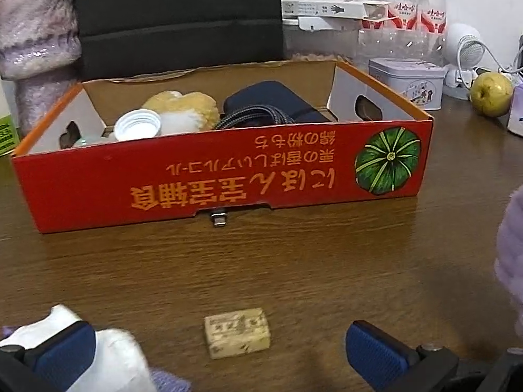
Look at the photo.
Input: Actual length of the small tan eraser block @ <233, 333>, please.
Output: 3cm
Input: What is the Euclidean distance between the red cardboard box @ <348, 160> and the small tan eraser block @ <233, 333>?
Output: 16cm
